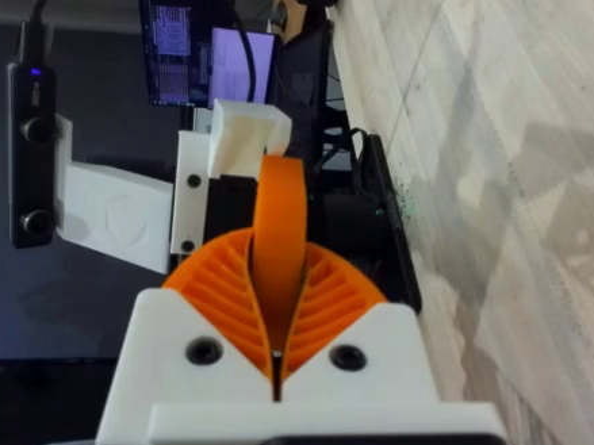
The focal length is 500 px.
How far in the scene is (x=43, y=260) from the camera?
221.8 cm

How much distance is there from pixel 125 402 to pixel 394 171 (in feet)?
1.314

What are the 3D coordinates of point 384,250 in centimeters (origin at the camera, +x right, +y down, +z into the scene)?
(8.0, 2.6, 45.9)

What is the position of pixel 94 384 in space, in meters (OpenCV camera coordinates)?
(-0.739, 0.592, 1.762)

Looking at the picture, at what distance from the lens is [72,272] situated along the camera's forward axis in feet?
7.326

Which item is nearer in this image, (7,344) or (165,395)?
(165,395)

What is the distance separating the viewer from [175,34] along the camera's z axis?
1.901 metres

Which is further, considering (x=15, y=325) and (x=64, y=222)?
(x=15, y=325)

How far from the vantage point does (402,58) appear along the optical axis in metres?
0.466

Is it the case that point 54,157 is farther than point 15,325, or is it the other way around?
point 15,325

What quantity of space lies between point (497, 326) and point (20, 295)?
228.6cm

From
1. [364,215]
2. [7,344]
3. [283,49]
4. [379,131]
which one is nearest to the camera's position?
[364,215]

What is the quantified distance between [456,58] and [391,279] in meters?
0.192

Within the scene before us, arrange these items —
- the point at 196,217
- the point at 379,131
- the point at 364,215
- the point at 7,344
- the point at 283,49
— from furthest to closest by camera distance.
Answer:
the point at 7,344, the point at 283,49, the point at 379,131, the point at 364,215, the point at 196,217

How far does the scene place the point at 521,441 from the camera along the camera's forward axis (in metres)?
0.288

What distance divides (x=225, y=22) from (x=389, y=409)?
6.330ft

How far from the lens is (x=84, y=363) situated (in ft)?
5.839

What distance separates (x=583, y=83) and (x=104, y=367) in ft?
6.120

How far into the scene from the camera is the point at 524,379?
28.8 centimetres

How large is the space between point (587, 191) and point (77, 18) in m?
3.169

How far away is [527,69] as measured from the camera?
0.959 feet

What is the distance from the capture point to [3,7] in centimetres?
261.6

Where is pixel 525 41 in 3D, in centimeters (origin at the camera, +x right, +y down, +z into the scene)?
(13.2, -10.5, 29.4)
